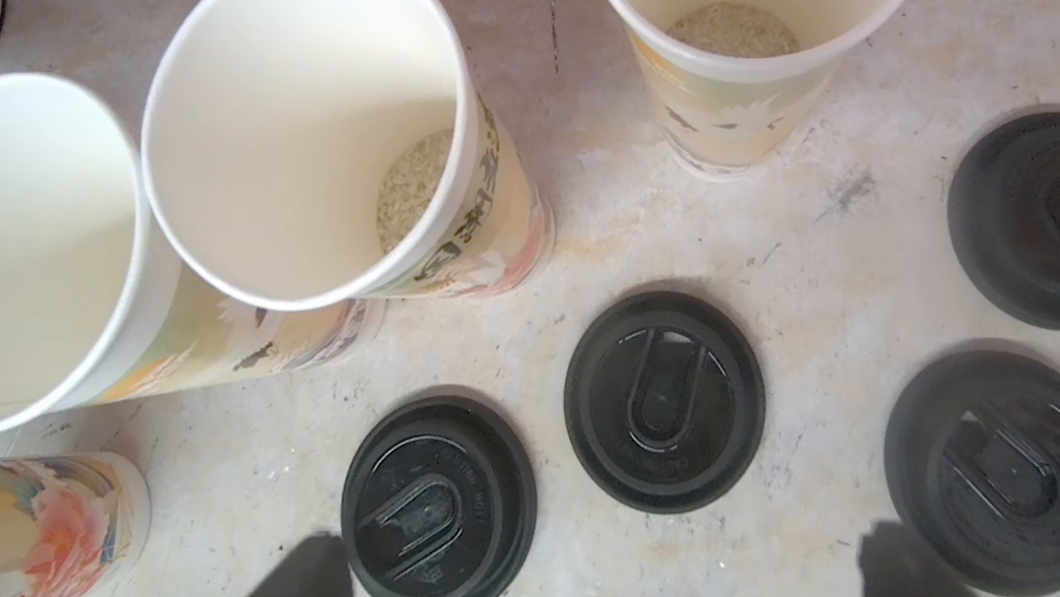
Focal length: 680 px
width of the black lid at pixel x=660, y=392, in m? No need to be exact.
About 0.09 metres.

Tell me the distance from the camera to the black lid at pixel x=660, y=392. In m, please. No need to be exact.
About 0.30 metres.

